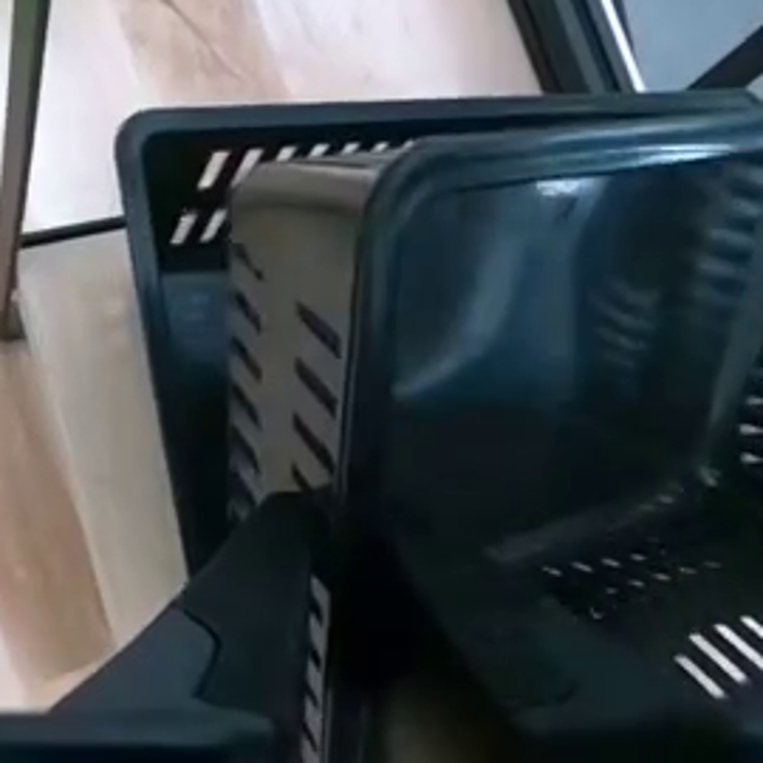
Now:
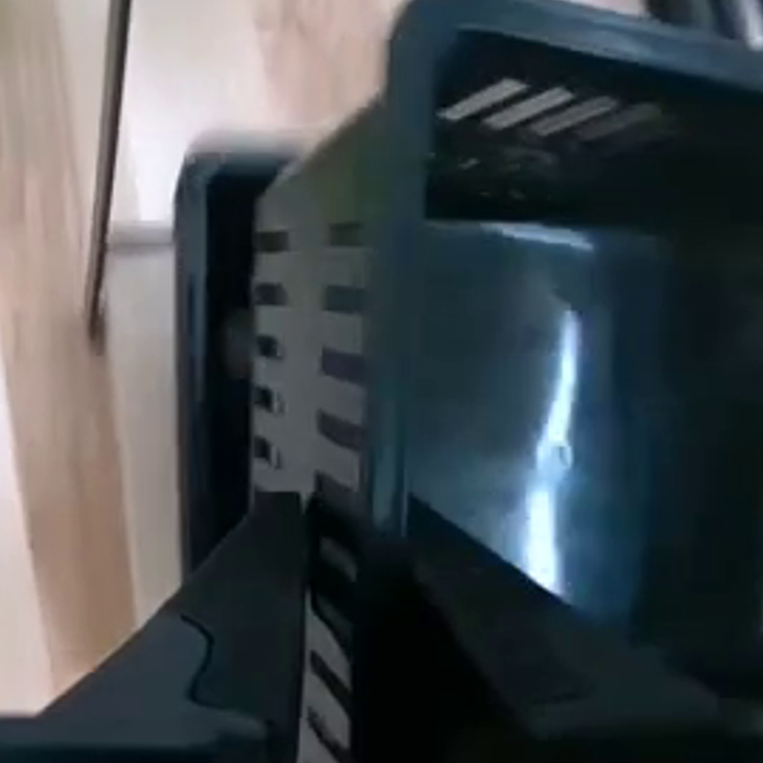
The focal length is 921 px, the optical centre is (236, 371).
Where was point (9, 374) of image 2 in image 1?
out of view
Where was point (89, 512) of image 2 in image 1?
[28, 516]
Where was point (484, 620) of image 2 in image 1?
on the gripper
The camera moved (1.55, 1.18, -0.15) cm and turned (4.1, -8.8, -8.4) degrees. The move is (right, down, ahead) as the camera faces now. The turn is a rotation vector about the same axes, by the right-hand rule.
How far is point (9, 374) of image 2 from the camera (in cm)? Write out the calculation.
Same point in image 1: out of view, so can't triangulate
Depth ≈ 24.2 cm
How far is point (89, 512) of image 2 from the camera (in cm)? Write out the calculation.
Same point in image 1: (28, 516)
Lens distortion: small
Corrected for the turn = (28, 516) rotated by (-4.1, 8.8, 8.4) degrees = (147, 558)
Parallax in x = 147 - 89 = 58 px
Pixels from centre = 147 - 236 = -89 px
Depth = (focal length · move right - pixels from centre · move ahead) / parallax = (921 · 1.55 - (-89) · (-0.15)) / 58 = (1427.55 - 13.35) / 58 = 1414.2 / 58 = 24.4 cm
